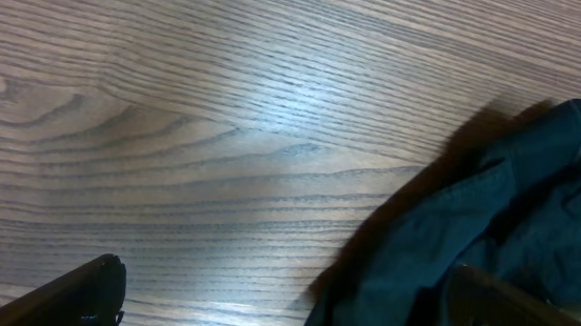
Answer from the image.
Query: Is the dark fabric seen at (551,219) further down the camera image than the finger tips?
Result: no
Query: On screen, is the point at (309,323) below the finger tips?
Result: yes
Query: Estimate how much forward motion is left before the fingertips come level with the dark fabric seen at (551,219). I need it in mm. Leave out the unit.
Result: 110
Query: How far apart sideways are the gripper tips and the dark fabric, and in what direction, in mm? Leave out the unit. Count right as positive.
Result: +172
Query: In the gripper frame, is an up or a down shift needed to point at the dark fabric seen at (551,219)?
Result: down
